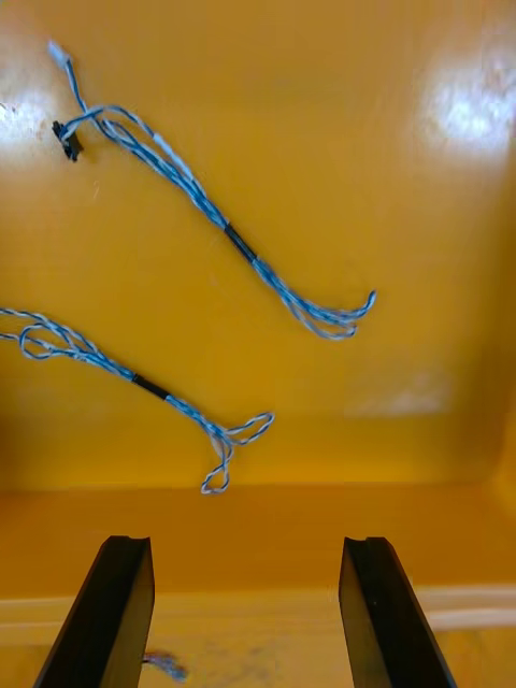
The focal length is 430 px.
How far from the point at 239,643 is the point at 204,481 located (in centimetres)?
14.9

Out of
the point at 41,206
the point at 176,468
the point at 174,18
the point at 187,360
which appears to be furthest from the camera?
the point at 176,468

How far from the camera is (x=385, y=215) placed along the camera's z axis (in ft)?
0.62

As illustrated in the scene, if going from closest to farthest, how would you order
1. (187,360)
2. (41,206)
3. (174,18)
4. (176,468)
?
(174,18), (41,206), (187,360), (176,468)

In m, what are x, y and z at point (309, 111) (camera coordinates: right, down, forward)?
(0.025, -0.096, 0.173)

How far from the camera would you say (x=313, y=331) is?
21.0cm

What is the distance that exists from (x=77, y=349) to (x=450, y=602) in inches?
8.36

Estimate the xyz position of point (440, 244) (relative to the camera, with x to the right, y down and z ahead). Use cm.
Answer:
(8.9, -4.6, 19.7)

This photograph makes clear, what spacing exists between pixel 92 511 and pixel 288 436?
4.54 inches

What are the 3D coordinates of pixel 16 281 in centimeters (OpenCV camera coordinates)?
(-10.8, -2.9, 19.5)

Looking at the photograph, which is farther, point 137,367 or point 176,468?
point 176,468

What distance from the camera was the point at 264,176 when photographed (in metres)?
0.18

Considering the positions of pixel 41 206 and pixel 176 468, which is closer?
pixel 41 206

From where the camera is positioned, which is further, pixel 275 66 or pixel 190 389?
pixel 190 389

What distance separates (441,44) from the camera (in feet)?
0.54

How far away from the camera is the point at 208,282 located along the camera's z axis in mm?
199

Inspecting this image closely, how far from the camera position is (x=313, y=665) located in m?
0.31

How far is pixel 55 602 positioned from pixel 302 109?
0.24m

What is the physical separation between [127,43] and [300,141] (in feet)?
0.25

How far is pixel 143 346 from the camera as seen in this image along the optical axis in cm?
21.0

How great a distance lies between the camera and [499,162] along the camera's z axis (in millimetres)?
183

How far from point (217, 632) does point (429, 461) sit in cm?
14.6

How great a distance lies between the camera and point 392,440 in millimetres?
238
